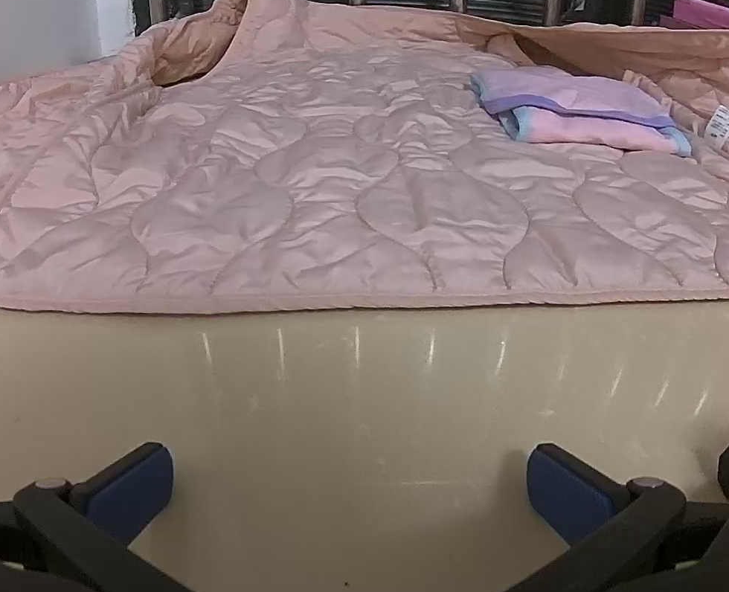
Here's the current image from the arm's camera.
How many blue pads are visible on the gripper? There are two blue pads visible.
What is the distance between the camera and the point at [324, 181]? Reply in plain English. In this image, the depth of the point at [324, 181] is roughly 0.298 metres.
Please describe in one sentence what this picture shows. A pink stitched cover is spread over a glossy beige surface with a folded pastel cloth resting on it, while the gripper's dark jaws are visible in the lower corners.
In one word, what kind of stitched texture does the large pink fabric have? Quilted
